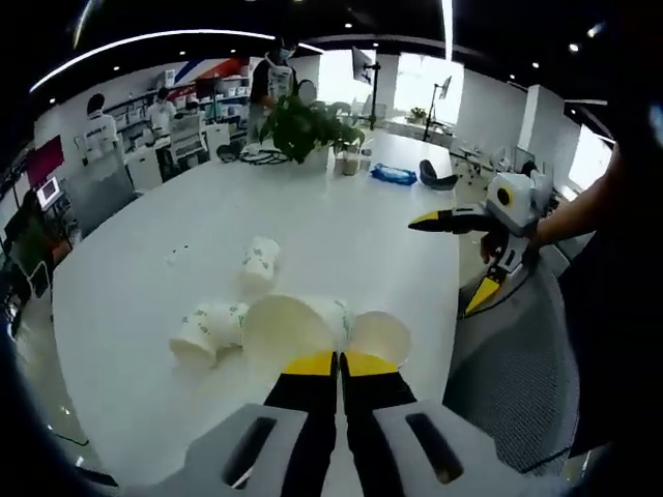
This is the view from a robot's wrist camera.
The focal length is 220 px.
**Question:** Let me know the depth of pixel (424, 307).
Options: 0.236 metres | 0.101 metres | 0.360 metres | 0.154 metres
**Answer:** 0.360 metres

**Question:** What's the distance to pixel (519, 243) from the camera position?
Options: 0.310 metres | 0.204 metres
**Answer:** 0.204 metres

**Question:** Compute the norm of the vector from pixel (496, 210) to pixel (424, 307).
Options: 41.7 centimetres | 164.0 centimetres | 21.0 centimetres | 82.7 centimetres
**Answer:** 21.0 centimetres

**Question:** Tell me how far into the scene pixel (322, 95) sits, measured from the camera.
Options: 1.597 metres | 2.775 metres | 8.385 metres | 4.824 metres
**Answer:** 4.824 metres

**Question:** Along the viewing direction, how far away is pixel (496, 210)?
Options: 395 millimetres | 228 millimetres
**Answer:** 228 millimetres

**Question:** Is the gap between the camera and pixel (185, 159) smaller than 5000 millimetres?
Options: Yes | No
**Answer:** Yes

